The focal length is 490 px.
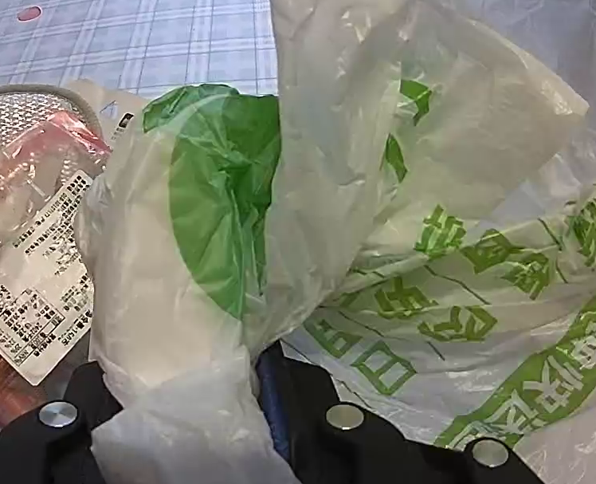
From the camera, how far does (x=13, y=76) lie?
1.124 ft

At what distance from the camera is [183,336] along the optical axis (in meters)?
0.078

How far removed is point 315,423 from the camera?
0.084 meters

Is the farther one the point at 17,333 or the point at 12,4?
the point at 12,4

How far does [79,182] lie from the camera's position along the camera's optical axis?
19.3cm

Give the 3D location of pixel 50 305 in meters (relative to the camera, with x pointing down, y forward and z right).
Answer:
(0.027, 0.176, -0.097)

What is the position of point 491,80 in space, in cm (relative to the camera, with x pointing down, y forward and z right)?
(-5.3, 15.4, 6.9)

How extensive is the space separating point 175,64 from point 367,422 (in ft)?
1.073

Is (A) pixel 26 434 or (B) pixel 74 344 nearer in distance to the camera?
(A) pixel 26 434

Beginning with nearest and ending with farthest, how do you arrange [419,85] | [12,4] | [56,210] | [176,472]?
[176,472] → [419,85] → [56,210] → [12,4]

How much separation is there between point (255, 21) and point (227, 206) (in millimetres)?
333

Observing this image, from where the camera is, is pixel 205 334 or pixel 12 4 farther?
pixel 12 4

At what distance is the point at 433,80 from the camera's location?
157 mm

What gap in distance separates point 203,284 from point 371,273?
72 millimetres

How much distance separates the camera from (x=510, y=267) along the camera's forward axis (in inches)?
6.28

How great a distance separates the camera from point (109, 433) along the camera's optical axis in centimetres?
6.6

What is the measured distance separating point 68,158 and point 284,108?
0.143 meters

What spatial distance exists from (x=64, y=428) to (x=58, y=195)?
14.4 centimetres

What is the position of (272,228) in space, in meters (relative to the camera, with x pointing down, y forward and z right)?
(-0.003, 0.101, -0.005)

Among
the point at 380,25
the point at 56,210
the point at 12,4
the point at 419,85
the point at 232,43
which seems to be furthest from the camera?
the point at 12,4

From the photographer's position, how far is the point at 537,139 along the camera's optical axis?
0.156m

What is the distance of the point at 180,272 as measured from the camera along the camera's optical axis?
0.080 m

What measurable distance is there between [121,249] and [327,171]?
4.8 centimetres
